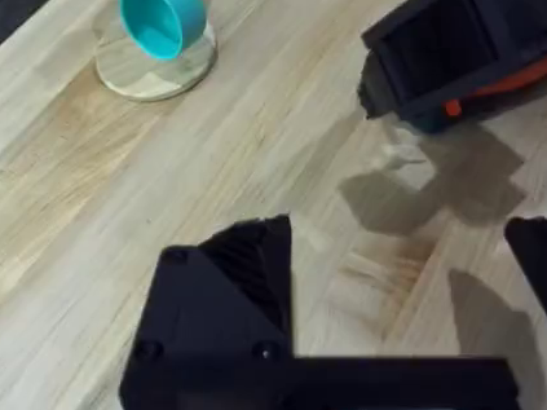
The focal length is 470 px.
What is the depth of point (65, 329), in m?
0.308
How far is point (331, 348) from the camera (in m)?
0.289
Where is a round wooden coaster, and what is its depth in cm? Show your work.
Pixel: (142, 78)
Edges: (95, 56), (213, 65)
Size in the image = sqrt((213 - 95)^2 + (65 - 56)^2) = 118 px
Physical size ≈ 10.1 cm
Distance = focal length * physical size / size in the image = 470 * 10.1 / 118 = 40.2 cm
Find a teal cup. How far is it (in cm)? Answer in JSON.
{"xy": [162, 4], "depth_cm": 33.6}
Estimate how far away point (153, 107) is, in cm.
37.7
